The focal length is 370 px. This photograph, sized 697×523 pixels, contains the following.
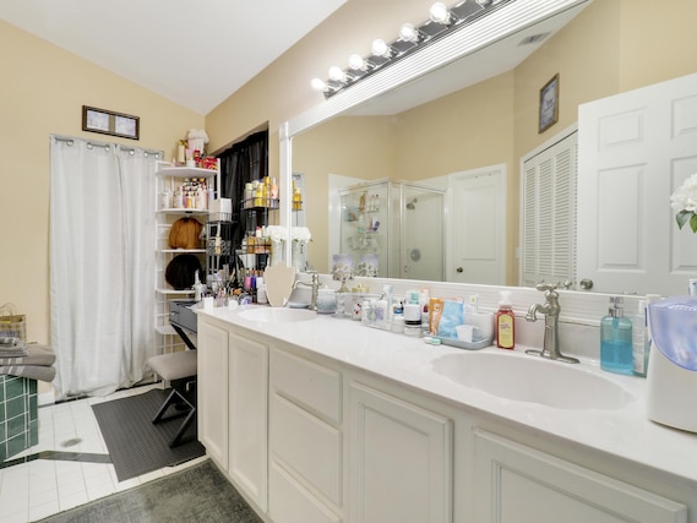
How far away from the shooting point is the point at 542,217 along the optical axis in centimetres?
129

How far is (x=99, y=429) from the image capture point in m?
2.49

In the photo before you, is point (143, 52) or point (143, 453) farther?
point (143, 52)

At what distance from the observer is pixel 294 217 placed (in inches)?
94.3

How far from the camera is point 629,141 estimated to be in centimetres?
109

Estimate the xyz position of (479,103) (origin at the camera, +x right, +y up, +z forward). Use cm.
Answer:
(52, 63, 146)

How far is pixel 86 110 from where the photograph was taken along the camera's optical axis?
2.98 m

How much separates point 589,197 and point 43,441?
326 cm

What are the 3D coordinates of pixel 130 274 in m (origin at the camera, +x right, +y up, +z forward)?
(-1.90, -0.12, 3.17)

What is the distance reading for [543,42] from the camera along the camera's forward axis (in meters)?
1.28

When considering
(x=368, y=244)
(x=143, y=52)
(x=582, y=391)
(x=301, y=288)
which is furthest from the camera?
(x=143, y=52)

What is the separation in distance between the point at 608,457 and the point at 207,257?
3.19 m

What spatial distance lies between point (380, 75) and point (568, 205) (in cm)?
111

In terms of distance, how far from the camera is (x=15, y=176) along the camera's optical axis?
107 inches

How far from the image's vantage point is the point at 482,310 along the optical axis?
1402mm

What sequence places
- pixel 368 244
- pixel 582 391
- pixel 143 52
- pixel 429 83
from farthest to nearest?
1. pixel 143 52
2. pixel 368 244
3. pixel 429 83
4. pixel 582 391

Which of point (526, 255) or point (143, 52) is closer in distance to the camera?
point (526, 255)

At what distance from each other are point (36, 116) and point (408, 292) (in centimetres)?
314

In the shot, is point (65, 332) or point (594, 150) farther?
point (65, 332)

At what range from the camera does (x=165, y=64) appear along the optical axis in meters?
2.85

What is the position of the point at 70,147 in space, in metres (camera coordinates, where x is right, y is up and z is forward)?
(-2.22, 0.91, 2.91)

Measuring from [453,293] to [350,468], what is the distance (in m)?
0.77

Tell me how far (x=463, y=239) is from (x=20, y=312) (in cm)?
326
